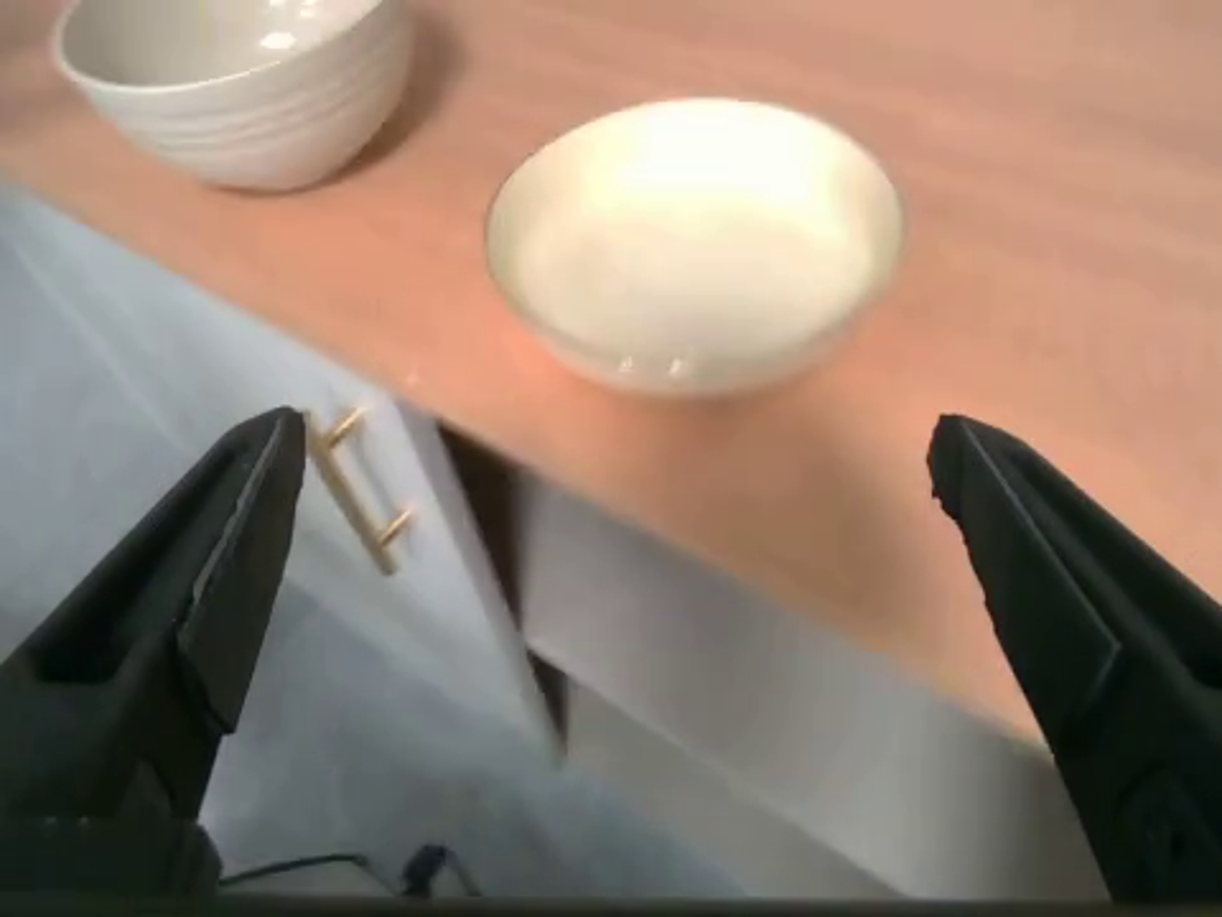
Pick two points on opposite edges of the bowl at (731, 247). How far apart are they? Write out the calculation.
True span ≈ 14.2 cm
Edge pixels: (487, 247), (899, 247)
Span in the image = 899 - 487 = 412 px
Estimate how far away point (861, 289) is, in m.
0.288
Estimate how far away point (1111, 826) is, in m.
0.083
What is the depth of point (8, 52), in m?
0.482
